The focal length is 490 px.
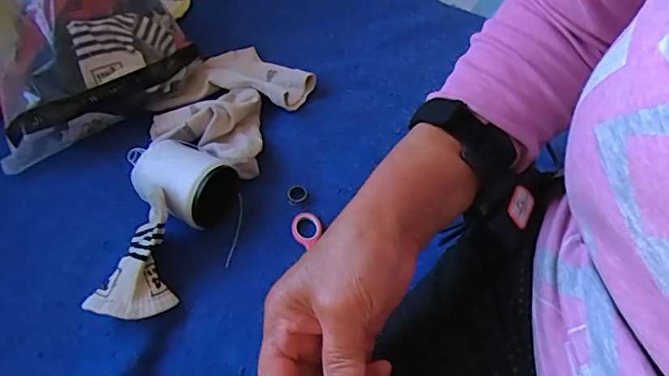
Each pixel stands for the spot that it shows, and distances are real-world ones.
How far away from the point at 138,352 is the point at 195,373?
55 millimetres

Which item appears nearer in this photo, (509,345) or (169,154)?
(509,345)

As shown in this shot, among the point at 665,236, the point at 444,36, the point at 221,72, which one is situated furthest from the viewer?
the point at 444,36

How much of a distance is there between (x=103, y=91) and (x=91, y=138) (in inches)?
2.63

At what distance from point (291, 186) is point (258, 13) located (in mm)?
321

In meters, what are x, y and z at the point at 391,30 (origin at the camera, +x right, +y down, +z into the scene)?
(0.081, -0.223, 0.694)

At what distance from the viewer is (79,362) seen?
46.7 cm

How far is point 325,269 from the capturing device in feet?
0.880

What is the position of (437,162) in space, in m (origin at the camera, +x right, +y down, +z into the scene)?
(0.064, -0.016, 0.303)

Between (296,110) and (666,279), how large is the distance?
0.471 meters

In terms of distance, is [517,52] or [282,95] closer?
[517,52]

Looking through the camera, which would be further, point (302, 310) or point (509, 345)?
point (509, 345)

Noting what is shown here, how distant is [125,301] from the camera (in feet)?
1.443

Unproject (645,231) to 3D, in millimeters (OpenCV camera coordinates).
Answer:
(119, 17, 188)

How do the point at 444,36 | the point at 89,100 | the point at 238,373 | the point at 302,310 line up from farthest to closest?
the point at 444,36, the point at 89,100, the point at 238,373, the point at 302,310

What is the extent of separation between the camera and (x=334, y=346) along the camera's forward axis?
0.842ft

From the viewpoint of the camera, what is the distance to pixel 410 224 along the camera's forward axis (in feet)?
0.964

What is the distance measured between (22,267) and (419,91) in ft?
1.610

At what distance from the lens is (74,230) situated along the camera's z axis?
524mm

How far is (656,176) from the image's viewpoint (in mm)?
180

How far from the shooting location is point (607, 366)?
0.245 metres

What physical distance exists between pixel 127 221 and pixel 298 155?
19.8 cm

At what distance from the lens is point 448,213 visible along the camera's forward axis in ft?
1.021
